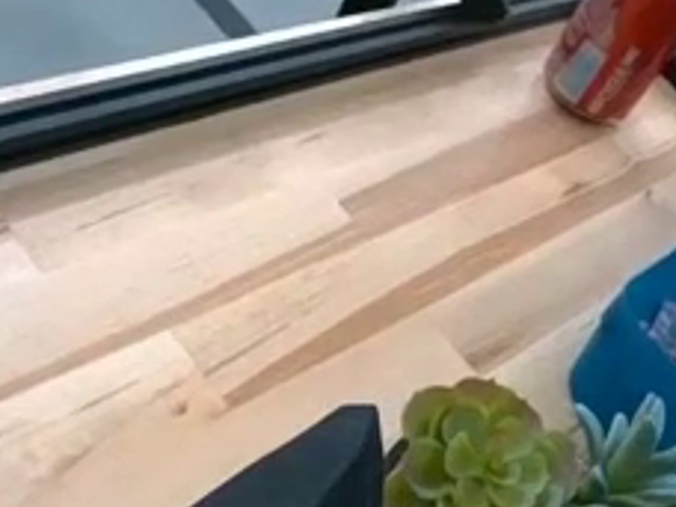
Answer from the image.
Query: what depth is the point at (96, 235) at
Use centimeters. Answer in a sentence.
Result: The depth is 42.1cm.
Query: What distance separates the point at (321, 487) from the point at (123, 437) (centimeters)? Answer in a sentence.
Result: I'd say 30.0cm.
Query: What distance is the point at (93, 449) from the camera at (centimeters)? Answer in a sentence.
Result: The point at (93, 449) sits about 36.1cm away.
